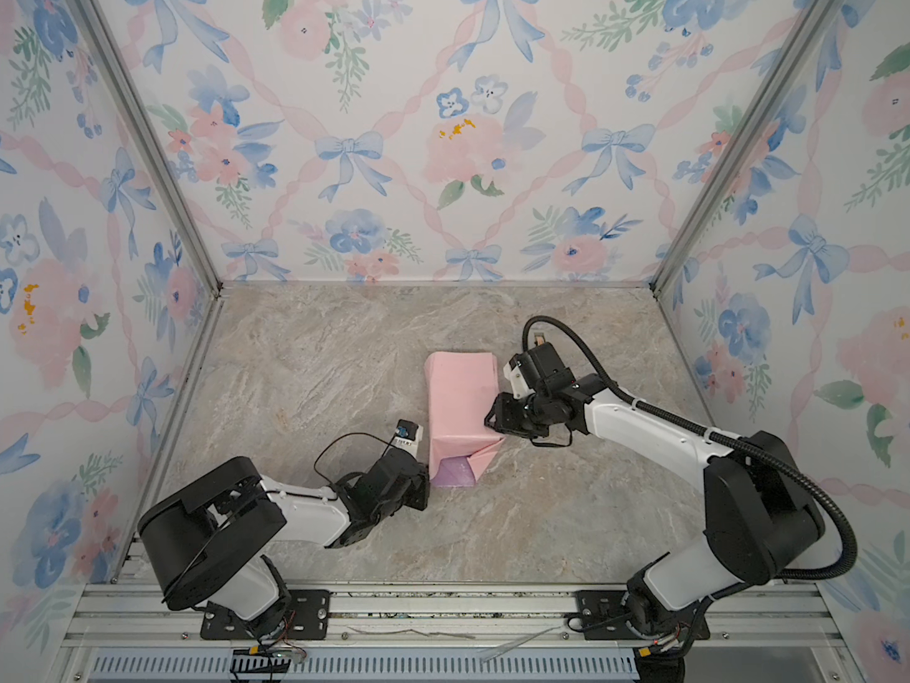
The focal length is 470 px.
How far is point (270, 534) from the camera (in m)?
0.46
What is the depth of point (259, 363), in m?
1.08
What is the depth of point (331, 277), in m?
1.26
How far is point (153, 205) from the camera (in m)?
1.01
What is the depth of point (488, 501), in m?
0.88
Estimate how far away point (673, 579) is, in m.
0.61
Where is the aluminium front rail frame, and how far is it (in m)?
(85, 617), 0.768 m
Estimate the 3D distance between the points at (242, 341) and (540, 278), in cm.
80.2
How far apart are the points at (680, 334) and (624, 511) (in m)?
0.56
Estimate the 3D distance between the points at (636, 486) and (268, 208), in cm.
99.5
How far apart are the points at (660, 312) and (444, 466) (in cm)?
76.4
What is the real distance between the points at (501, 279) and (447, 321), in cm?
22.8
